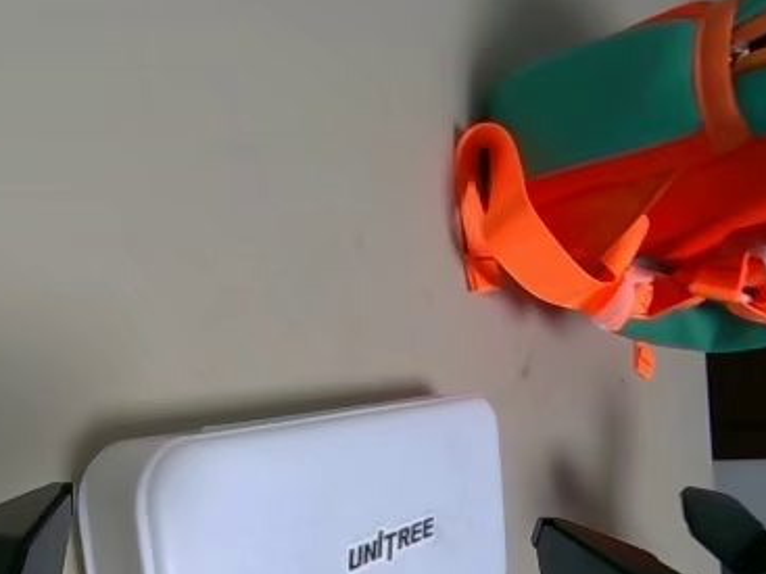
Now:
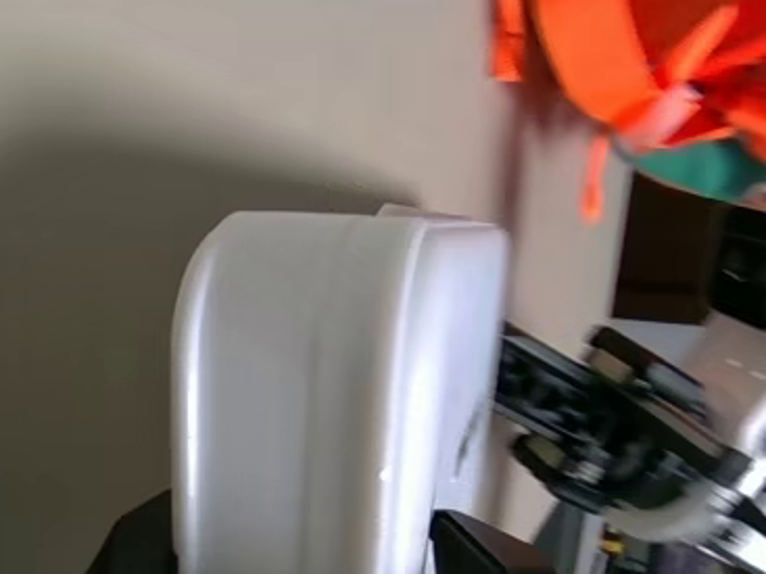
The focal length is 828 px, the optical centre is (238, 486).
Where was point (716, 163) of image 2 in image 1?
[702, 324]
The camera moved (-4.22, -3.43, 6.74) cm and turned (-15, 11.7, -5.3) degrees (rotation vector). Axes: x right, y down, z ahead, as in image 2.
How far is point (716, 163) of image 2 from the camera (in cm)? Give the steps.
In image 1: (702, 324)
Lens distortion: small
With the camera's turn undone = (702, 324) rotated by (15, -11.7, 5.3) degrees = (549, 145)
Parallax in x = 549 - 716 = -167 px
Pixels from centre = 549 - 238 = 311 px
Depth = (focal length * move right - pixels from centre * move ahead) / parallax = (828 * (-4.22) - 311 * 6.74) / (-167) = (-3494.16 - 2096.14) / (-167) = -5590.3 / (-167) = 33.5 cm
